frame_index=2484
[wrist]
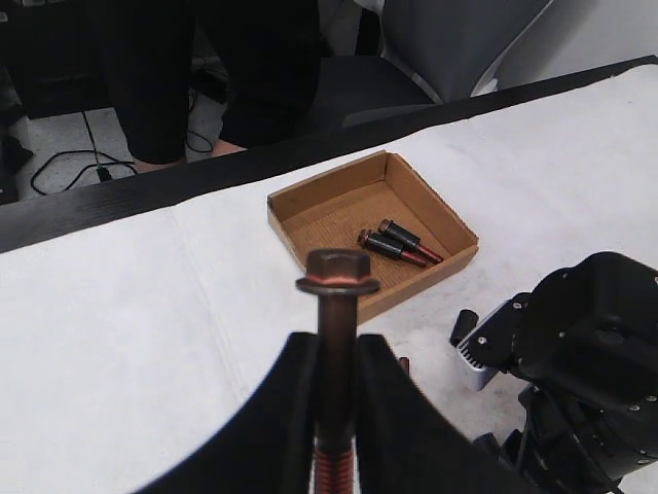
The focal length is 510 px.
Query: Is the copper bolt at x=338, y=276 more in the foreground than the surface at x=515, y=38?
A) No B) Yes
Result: B
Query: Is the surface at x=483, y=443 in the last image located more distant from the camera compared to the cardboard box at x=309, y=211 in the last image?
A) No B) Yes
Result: A
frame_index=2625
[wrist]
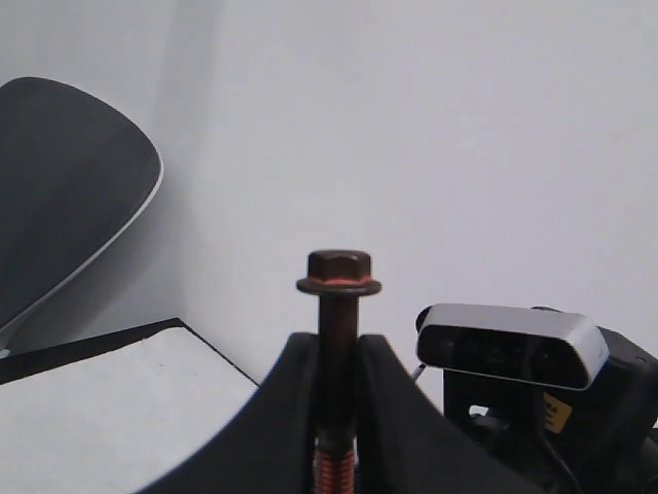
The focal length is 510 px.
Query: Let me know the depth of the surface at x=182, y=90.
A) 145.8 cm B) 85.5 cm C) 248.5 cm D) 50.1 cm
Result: B
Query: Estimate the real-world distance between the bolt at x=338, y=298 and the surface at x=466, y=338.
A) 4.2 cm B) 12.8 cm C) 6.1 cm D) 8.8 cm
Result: B
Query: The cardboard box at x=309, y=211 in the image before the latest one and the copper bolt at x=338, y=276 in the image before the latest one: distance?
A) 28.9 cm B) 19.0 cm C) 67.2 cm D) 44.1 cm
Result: D
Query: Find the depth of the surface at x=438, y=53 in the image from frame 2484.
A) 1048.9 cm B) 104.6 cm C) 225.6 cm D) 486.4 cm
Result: B
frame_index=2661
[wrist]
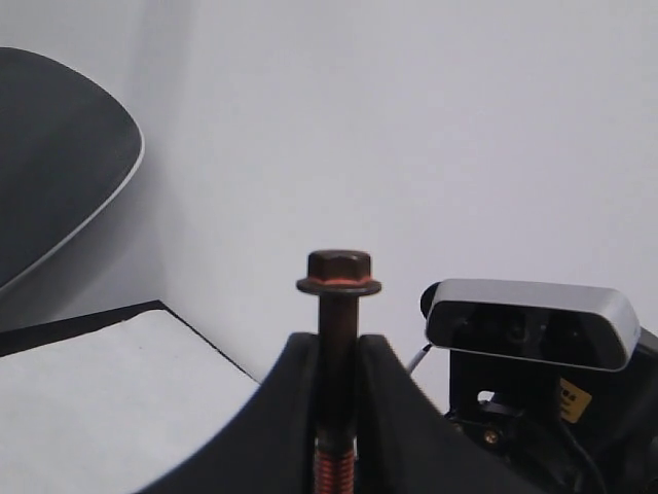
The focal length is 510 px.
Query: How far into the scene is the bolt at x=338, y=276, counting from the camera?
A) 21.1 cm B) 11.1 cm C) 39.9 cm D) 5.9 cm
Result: B
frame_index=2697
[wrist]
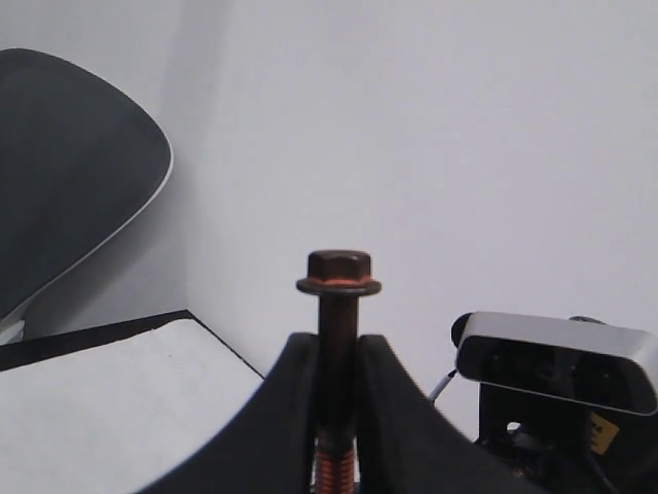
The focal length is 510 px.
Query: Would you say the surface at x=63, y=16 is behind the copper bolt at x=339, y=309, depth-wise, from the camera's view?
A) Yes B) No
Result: A
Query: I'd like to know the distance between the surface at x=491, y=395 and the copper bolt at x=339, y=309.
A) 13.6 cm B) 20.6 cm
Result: A
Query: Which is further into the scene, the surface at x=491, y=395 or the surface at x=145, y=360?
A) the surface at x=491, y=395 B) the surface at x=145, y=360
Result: B
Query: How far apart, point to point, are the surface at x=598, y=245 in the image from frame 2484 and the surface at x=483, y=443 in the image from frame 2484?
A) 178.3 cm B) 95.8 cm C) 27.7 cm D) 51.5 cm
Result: C
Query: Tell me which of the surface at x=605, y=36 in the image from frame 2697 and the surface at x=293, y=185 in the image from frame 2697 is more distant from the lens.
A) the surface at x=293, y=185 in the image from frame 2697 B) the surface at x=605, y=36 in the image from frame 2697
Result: A
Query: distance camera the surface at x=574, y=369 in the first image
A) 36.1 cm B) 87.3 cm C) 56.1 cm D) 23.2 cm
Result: D
